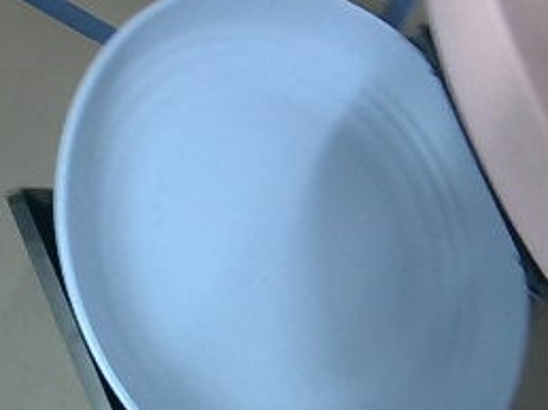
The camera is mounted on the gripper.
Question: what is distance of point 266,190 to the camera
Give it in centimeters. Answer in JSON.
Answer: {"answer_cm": 40.3}

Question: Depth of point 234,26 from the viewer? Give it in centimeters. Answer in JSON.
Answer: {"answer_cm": 39.0}

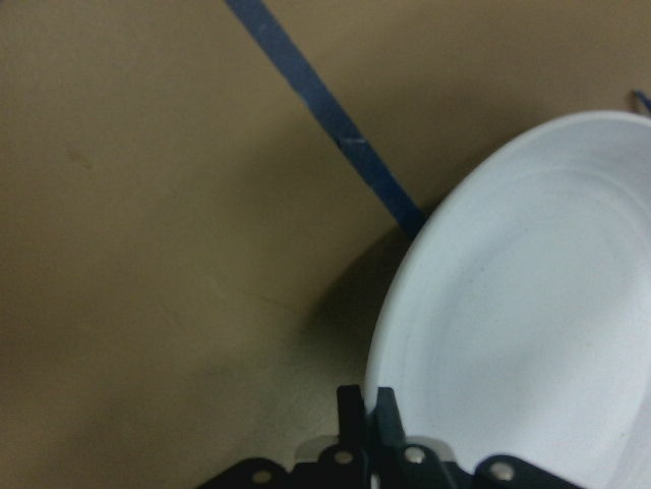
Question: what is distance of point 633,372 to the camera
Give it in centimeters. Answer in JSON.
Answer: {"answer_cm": 22.5}

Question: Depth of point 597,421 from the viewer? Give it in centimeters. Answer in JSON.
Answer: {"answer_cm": 22.1}

